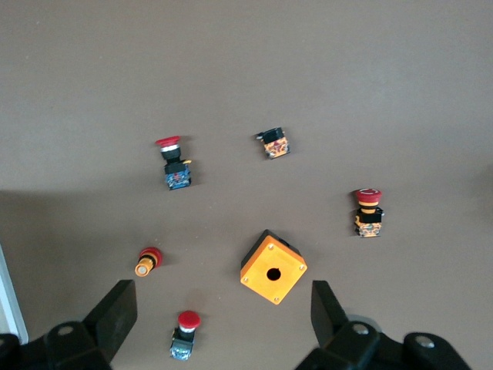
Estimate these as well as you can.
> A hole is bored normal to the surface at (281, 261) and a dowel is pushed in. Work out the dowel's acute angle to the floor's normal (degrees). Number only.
1
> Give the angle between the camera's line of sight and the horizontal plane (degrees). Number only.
80
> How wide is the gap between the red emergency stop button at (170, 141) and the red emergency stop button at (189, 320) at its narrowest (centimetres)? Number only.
28.7
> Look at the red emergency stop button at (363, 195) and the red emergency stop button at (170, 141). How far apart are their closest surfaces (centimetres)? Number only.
28.9
